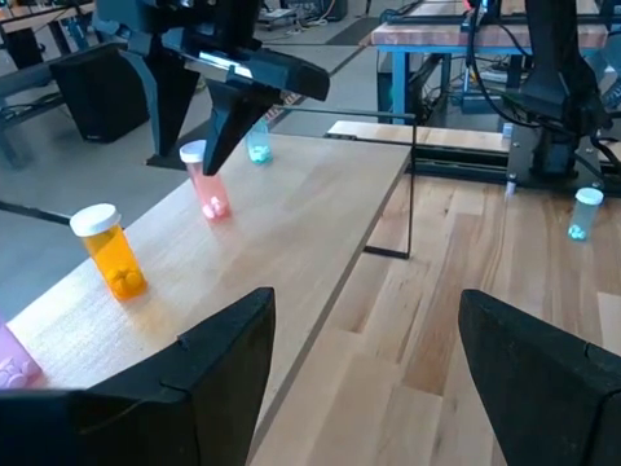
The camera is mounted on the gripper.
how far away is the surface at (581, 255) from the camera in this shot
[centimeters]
46.9
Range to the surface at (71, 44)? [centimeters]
332.3
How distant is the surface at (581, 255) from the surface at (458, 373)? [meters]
0.231
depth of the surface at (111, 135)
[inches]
119.0
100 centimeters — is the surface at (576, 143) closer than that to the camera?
yes
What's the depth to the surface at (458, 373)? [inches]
14.6
